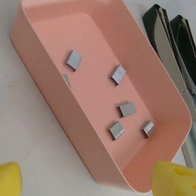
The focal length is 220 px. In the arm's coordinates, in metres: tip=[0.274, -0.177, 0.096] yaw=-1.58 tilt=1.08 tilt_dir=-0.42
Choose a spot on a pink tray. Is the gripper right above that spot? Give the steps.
Pink tray: at (49, 88)
Spot straight below the gripper: (16, 187)
Gap right in the picture ≈ 0.009 m
Gap up in the picture ≈ 0.071 m
Picture right, in the arm's axes = (cos(yaw), sin(yaw)) = (cos(-1.58), sin(-1.58)) = (-0.009, -1.000)
Picture up, in the arm's axes = (-sin(yaw), cos(yaw)) = (1.000, -0.009)
Move = gap right * picture right + gap up * picture up = 0.009 * (-0.009, -1.000) + 0.071 * (1.000, -0.009) = (0.071, -0.010) m
Target = tip + move = (0.274, -0.177) + (0.071, -0.010) = (0.345, -0.187) m
Distance to move = sqrt(0.071^2 + (-0.010)^2) = 0.072 m
Lined up (within 0.02 m)? 0.072 >= 0.02, so no
